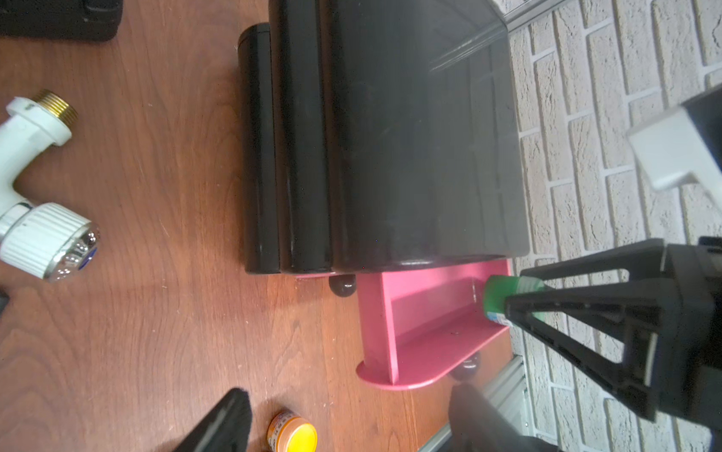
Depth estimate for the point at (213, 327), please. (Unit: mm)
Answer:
Maybe 234 mm.
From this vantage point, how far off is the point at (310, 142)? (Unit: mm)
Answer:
186 mm from the camera.
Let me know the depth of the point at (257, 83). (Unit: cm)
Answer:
Estimated at 23.2 cm.
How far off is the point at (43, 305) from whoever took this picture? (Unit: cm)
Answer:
16.8 cm, roughly.
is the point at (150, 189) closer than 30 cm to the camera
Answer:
Yes
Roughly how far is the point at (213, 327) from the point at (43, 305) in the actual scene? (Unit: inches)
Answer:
About 4.0 in, straight-line.
